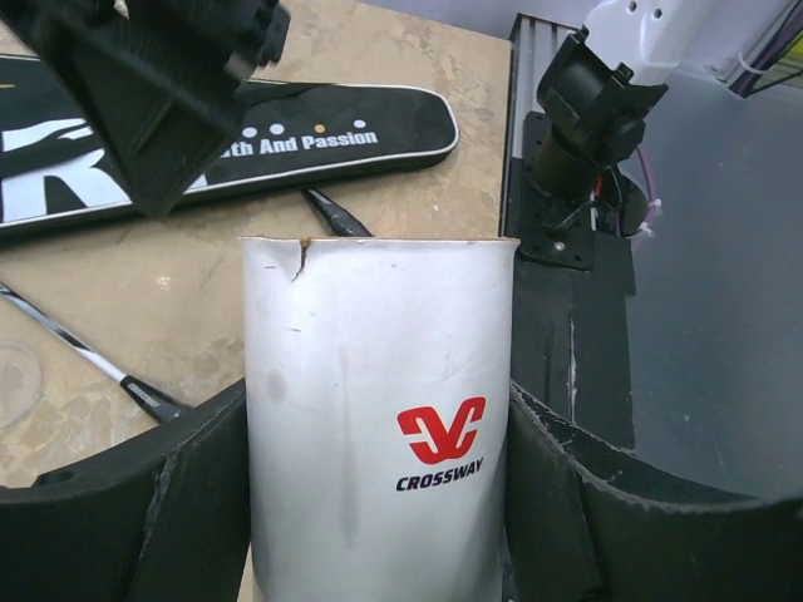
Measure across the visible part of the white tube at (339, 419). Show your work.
Real size ~ 5.5 cm
Edge pixels: (248, 419), (505, 421)
Size in the image = sqrt((505 - 248)**2 + (421 - 419)**2) = 257 px
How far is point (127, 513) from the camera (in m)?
0.066
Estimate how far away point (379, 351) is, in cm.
8.8
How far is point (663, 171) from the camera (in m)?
0.533
